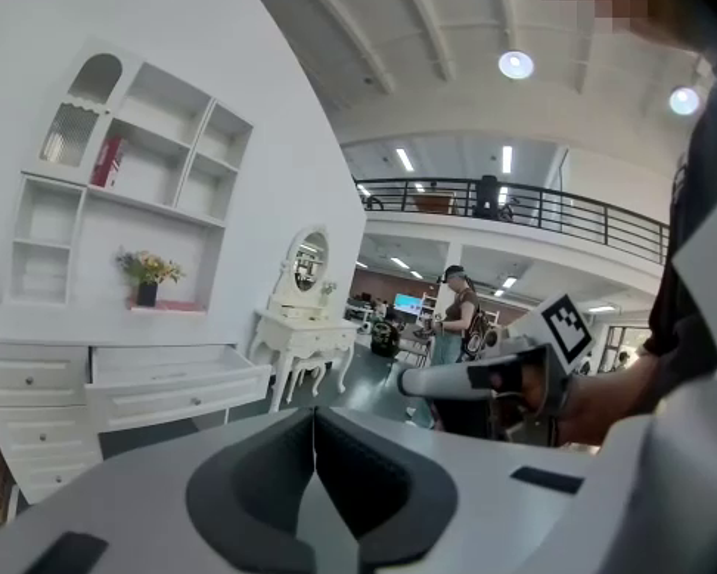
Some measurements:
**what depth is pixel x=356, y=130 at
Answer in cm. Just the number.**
507.0

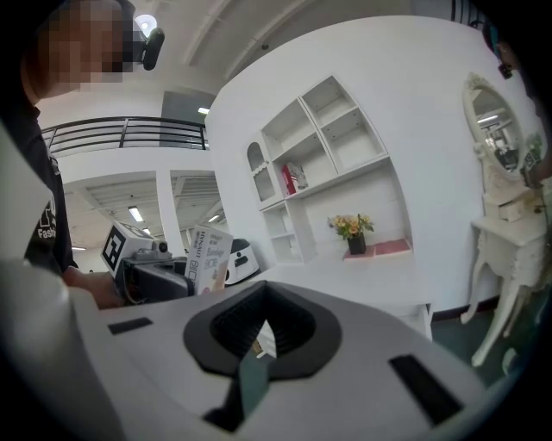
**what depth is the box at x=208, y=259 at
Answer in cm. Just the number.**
13.8

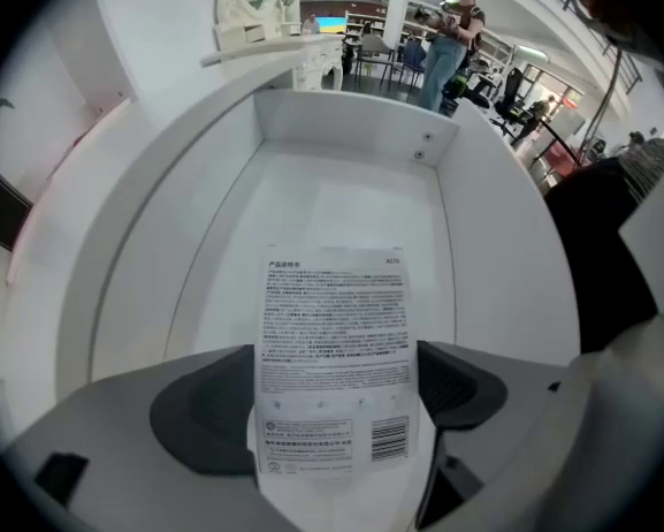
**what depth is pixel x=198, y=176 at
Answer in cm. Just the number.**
14.3

